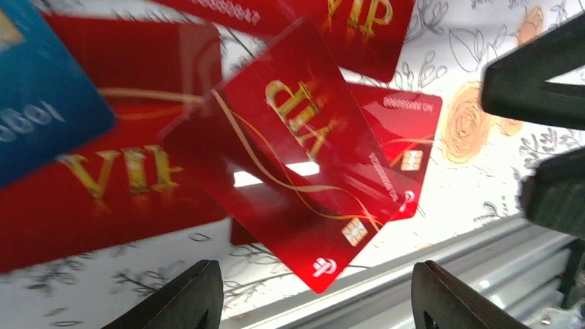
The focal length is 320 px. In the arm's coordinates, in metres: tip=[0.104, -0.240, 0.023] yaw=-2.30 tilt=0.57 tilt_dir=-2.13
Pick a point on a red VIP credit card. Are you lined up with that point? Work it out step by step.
Red VIP credit card: pixel (115, 195)
Spot straight below the gripper: (288, 246)
Gap right in the image: about -0.046 m
Gap up in the image: about 0.032 m
Image right, in the arm's axes = (cos(yaw), sin(yaw)) = (cos(-2.30), sin(-2.30)) = (-0.666, -0.746)
Image up, in the arm's axes = (-sin(yaw), cos(yaw)) = (0.746, -0.666)
Move = gap right * image right + gap up * image up = -0.046 * (-0.666, -0.746) + 0.032 * (0.746, -0.666) = (0.055, 0.013) m
Goal = tip + move = (0.104, -0.240) + (0.055, 0.013) = (0.159, -0.227) m
Length of the move = sqrt(0.055^2 + 0.013^2) = 0.057 m
Lined up (within 0.02 m)? 0.057 >= 0.02, so no
